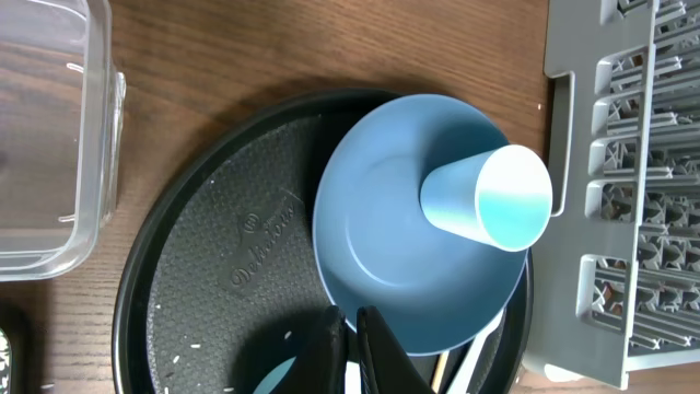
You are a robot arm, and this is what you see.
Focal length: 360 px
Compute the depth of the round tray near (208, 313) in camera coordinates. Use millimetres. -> 256
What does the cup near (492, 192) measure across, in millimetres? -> 96
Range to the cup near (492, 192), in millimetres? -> 299
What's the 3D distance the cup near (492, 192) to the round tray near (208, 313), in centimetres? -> 24.3
